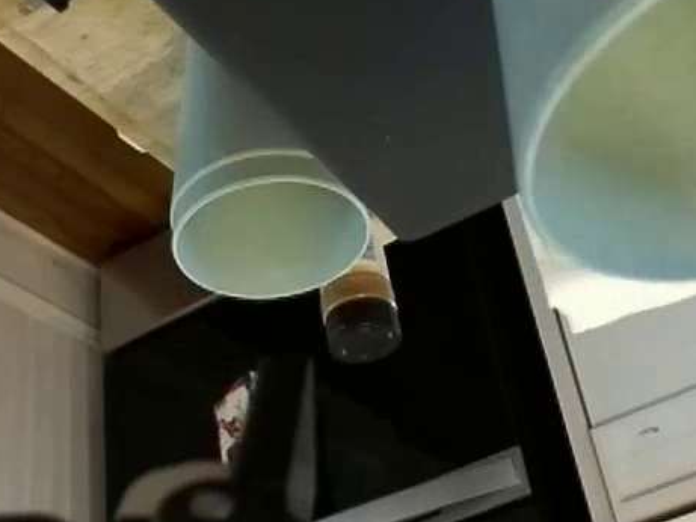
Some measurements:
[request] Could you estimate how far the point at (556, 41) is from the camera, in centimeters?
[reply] ~16.0 centimeters
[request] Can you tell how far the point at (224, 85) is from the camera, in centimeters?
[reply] ~51.0 centimeters
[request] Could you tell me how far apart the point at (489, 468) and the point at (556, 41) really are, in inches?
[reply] ~56.5 inches
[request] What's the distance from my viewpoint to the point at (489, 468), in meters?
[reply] ~1.547 meters
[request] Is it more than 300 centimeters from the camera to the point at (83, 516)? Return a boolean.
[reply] false
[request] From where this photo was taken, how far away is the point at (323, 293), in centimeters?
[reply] ~69.7 centimeters
